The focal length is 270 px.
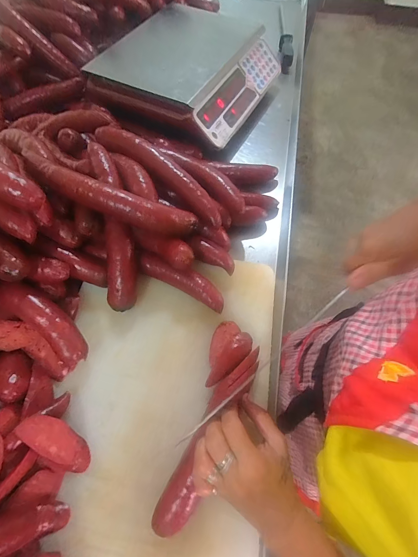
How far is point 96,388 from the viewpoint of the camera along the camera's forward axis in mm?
349

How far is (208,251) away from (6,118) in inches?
23.01

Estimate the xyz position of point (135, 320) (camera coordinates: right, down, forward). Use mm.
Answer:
(-105, 60, 388)

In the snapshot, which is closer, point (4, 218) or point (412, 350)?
point (412, 350)

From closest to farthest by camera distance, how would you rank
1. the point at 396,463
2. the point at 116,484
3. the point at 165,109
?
1. the point at 396,463
2. the point at 116,484
3. the point at 165,109

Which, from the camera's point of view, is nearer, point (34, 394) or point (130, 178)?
point (34, 394)

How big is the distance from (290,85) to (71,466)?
0.89 metres

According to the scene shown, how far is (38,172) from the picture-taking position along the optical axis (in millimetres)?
373

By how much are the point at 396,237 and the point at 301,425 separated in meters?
0.30

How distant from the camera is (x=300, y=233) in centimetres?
146.0

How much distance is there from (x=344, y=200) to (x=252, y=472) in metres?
1.72

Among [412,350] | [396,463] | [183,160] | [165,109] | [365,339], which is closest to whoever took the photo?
[396,463]

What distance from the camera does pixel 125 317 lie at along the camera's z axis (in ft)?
1.28

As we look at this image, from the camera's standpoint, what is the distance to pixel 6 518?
10.70 inches

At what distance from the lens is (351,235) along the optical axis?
151.4 centimetres

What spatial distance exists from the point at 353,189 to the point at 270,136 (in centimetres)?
132.9

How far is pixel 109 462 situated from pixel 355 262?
145.8 centimetres

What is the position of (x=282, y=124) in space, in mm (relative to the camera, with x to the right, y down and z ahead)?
(172, -360, 622)

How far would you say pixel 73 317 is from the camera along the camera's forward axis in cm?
38.7

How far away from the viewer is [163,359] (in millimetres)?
368

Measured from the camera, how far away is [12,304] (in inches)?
13.36

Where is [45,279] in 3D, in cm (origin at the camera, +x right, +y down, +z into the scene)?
(-22.3, 0.1, 37.1)
